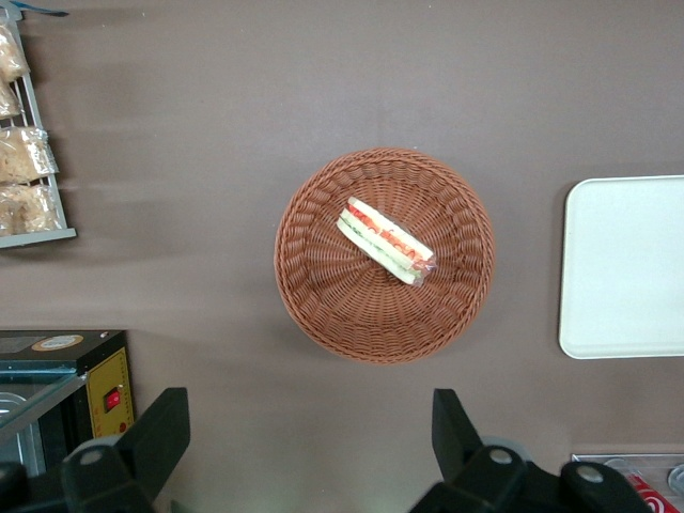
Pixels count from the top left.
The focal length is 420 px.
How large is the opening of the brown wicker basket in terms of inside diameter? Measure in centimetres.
27.4
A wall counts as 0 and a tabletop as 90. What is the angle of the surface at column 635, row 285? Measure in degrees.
90
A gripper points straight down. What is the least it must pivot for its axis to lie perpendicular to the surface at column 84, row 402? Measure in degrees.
82
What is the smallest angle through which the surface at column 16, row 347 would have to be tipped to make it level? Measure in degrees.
89
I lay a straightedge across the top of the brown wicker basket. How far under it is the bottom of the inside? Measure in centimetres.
4.8
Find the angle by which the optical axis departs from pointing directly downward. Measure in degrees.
10
